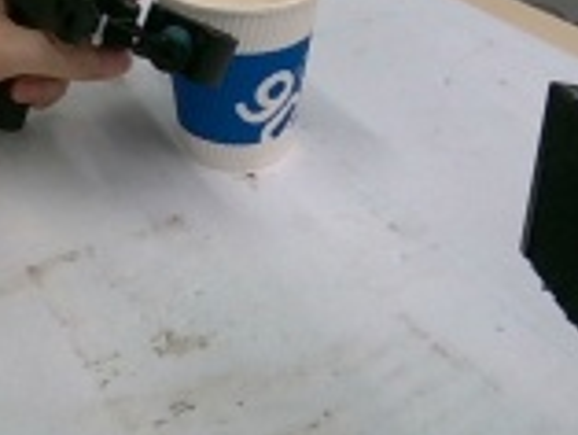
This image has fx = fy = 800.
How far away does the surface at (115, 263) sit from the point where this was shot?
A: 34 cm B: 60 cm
A: 34 cm
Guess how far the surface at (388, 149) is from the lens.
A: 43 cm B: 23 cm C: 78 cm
A: 43 cm
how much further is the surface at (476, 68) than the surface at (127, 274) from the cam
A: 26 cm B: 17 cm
B: 17 cm
